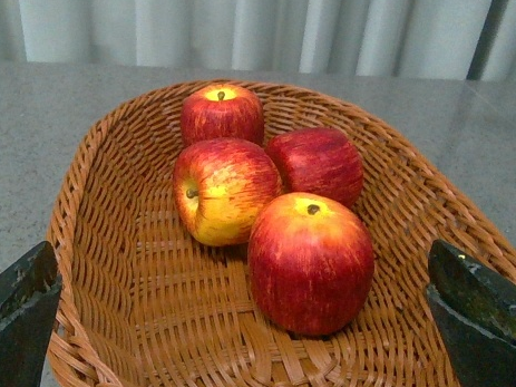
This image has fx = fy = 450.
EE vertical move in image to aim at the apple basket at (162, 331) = Down.
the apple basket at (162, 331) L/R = Left.
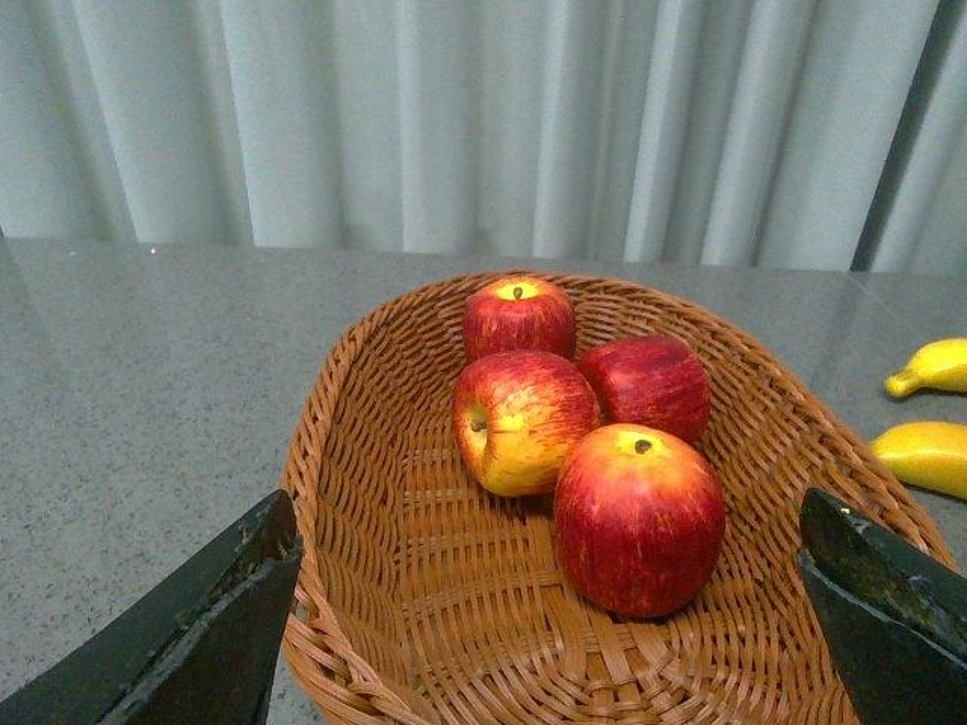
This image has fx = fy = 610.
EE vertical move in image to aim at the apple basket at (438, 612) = Down.
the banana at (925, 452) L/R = Right.
